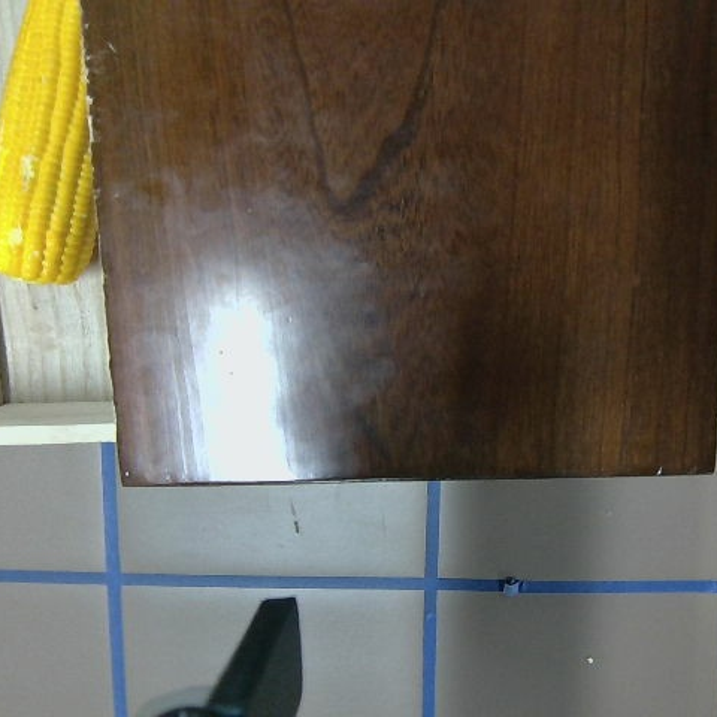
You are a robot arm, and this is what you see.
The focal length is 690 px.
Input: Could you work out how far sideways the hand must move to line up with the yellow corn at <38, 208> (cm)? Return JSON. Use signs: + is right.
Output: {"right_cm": -20.9}
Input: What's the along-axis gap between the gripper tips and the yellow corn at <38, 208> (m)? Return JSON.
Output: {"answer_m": 0.177}
